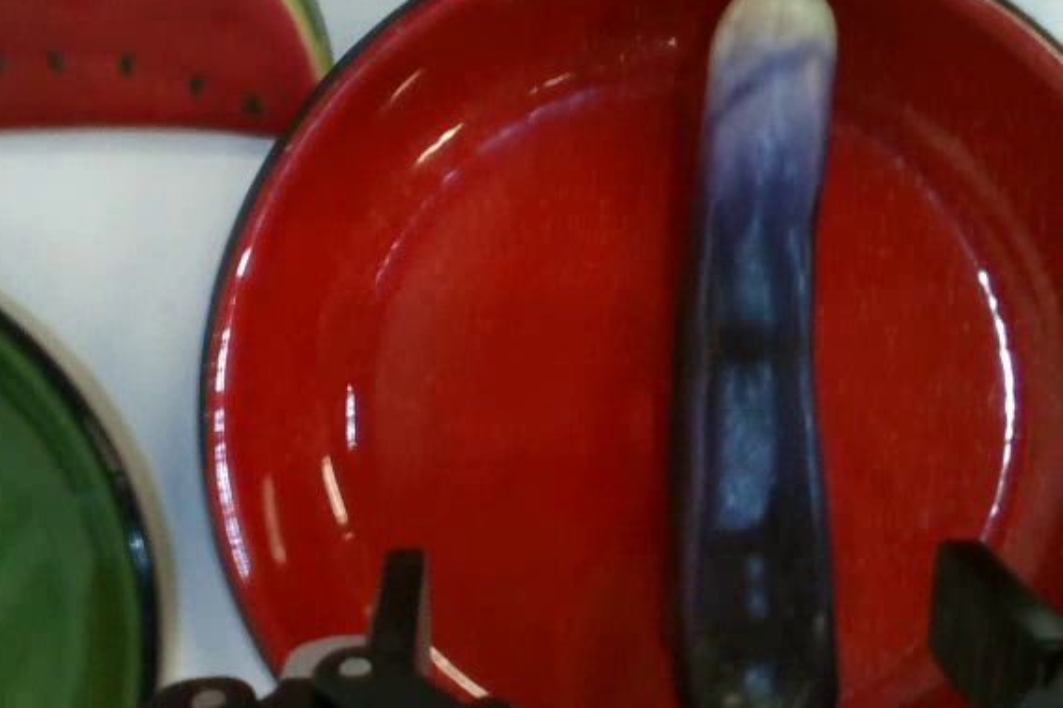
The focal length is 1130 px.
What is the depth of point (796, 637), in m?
0.277
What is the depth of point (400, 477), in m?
0.319
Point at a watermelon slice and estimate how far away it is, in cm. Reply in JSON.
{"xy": [75, 27], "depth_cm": 31.6}
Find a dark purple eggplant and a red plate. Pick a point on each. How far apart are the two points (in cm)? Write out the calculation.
Dark purple eggplant: at (750, 438), depth ≈ 28.2 cm
Red plate: at (484, 344), depth ≈ 31.6 cm
Gap in the image plane ≈ 7.0 cm
Depth gap = 31.6 - 28.2 = 3.4 cm
Straight-line distance = √(gap in the image plane² + depth gap²) = √(7.0² + 3.4²) = 7.8 cm
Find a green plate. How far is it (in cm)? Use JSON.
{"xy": [27, 550], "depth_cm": 32.9}
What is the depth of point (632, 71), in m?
0.310
